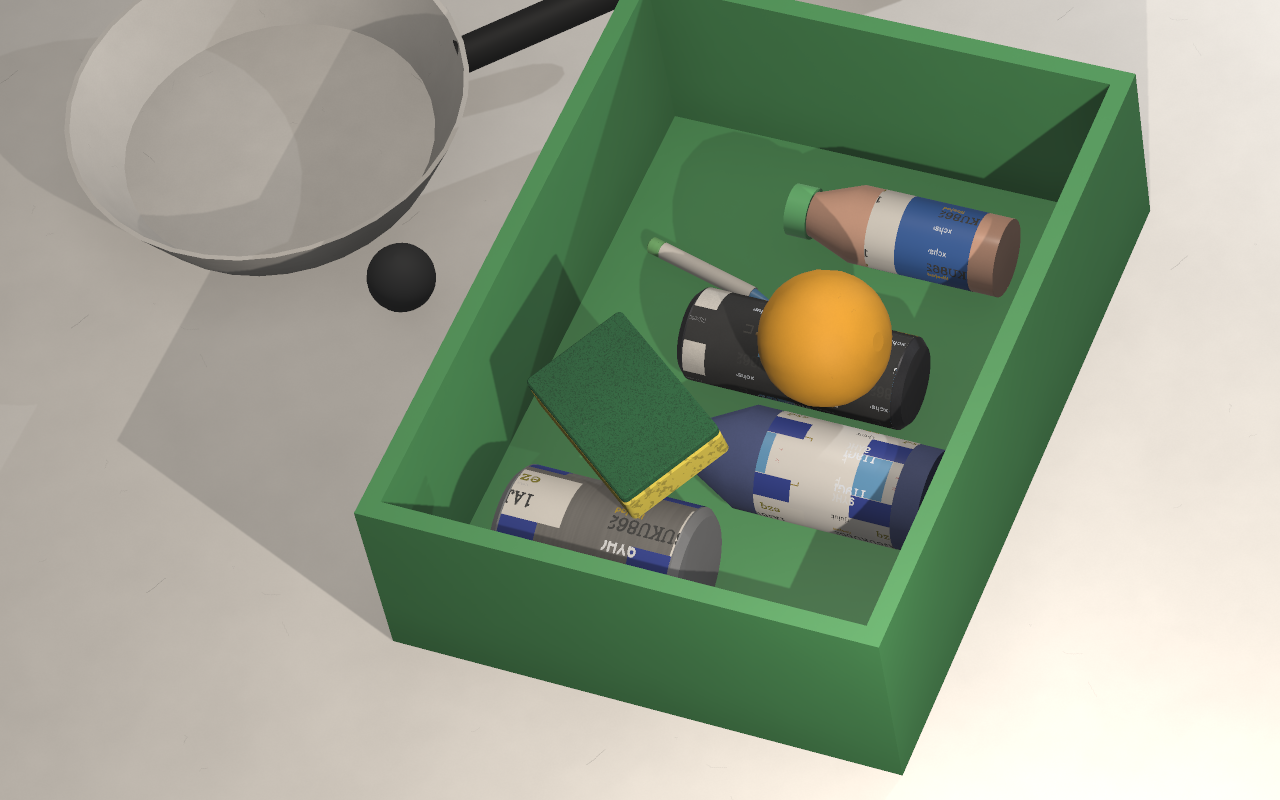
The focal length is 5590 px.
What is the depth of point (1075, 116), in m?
3.116
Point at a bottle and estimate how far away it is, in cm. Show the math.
Pixel: (908, 235)
Opposite edges: (785, 207), (1016, 260)
Span in pixels = sqrt((1016 - 785)^2 + (260 - 207)^2) = 237 px
Physical span: about 13.5 cm
Distance from the camera = focal length * physical span / span in pixels = 5590 * 13.5 / 237 = 318.4 cm
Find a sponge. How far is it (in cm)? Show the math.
Pixel: (627, 415)
Opposite edges: (580, 453), (675, 376)
Span in pixels = sqrt((675 - 580)^2 + (453 - 376)^2) = 122 px
Physical span: about 6.6 cm
Distance from the camera = focal length * physical span / span in pixels = 5590 * 6.6 / 122 = 302.4 cm
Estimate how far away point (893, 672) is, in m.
2.910
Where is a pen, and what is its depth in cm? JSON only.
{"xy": [701, 269], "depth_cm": 318.1}
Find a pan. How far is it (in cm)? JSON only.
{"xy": [279, 119], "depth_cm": 330.5}
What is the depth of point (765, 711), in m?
2.972
